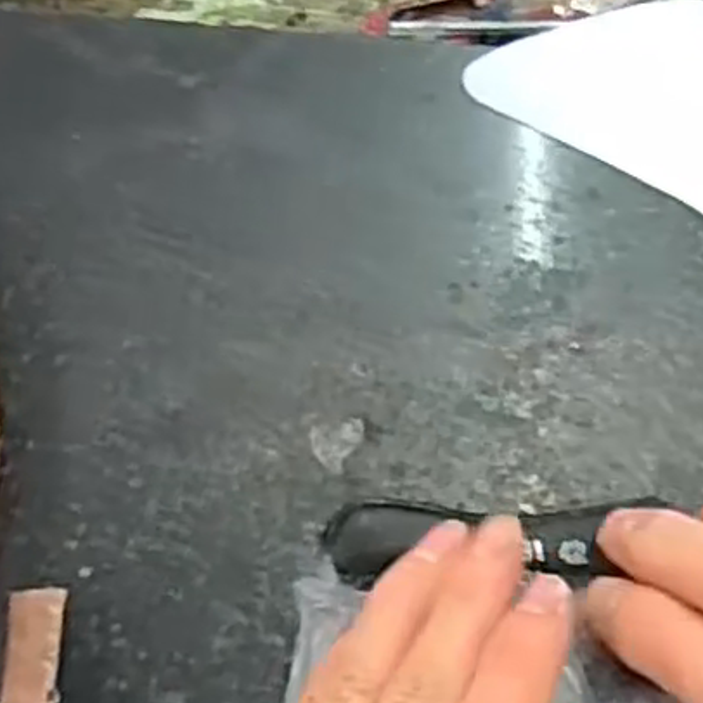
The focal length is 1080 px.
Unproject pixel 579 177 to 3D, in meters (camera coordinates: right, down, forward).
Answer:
(0.066, -0.050, 0.307)

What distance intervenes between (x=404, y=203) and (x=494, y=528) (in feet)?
0.325

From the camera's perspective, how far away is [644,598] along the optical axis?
23.4 cm

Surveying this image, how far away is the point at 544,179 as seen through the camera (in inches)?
12.07

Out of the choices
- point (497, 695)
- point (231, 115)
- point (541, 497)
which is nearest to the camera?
point (497, 695)

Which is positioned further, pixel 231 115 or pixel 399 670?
pixel 231 115

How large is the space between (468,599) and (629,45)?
0.176 meters

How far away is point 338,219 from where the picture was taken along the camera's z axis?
302mm

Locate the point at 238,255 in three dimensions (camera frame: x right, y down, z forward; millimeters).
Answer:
(-31, -27, 301)

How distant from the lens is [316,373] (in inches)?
11.46

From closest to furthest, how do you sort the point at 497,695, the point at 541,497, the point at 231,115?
the point at 497,695 → the point at 541,497 → the point at 231,115

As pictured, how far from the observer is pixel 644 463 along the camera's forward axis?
0.282 m

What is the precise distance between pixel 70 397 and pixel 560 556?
5.16 inches

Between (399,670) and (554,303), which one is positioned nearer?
(399,670)

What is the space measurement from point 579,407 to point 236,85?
0.447 feet

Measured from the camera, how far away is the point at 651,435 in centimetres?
28.4

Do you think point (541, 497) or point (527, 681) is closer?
point (527, 681)

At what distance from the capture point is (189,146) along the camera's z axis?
313mm

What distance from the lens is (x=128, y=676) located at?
0.890 feet

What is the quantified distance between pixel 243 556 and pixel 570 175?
138mm

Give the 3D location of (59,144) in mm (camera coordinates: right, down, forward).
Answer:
(-83, -60, 314)

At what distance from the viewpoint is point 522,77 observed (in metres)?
0.314
